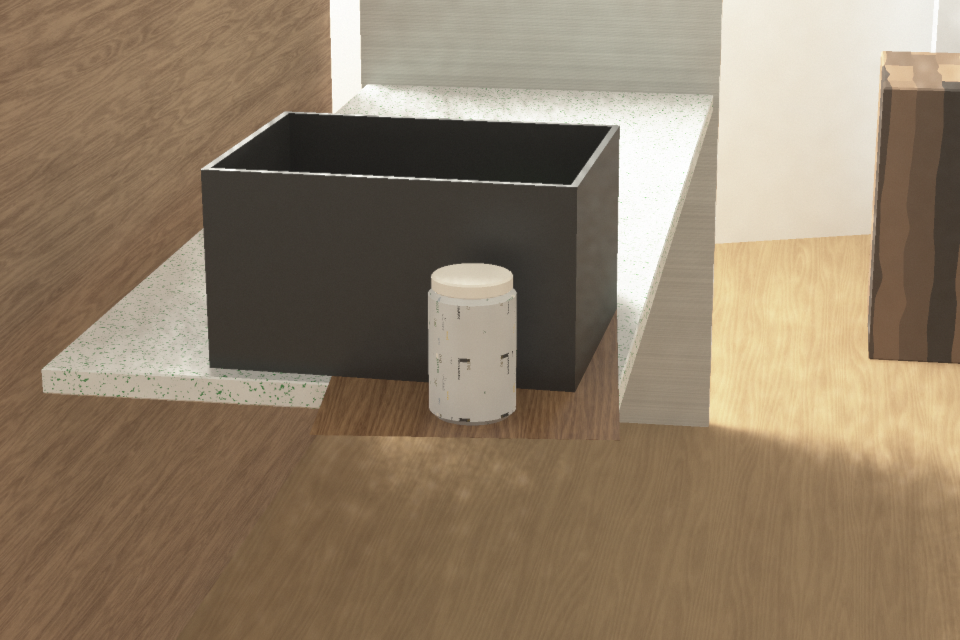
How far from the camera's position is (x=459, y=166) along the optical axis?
2.435 metres

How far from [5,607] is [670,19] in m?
1.754

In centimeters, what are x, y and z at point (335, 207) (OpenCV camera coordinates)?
(-15.0, -11.7, 216.9)

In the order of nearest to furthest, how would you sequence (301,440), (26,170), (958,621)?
(26,170), (958,621), (301,440)

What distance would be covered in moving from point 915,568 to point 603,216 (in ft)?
3.929

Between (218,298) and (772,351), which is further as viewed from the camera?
(772,351)

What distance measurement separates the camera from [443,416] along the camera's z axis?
208.4 centimetres

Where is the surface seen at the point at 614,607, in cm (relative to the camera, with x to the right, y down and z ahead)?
(20.1, 43.0, 311.5)

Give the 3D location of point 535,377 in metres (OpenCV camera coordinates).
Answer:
(0.058, 0.060, 2.179)

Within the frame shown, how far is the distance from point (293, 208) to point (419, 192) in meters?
0.138

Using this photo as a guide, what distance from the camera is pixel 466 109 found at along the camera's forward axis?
3.547 metres

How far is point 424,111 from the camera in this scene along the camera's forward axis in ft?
11.588

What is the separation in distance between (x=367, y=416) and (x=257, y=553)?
1.254 metres

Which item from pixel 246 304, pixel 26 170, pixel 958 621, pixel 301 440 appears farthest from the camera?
pixel 301 440

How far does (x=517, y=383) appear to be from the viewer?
2185 mm

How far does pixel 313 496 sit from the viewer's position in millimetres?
3532

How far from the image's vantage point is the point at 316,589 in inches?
125.14

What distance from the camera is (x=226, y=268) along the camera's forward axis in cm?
221.5

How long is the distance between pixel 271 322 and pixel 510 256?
0.899 feet

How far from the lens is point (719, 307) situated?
14.946ft

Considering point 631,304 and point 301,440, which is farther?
point 301,440

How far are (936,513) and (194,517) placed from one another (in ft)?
4.057

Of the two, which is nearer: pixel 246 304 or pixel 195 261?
pixel 246 304
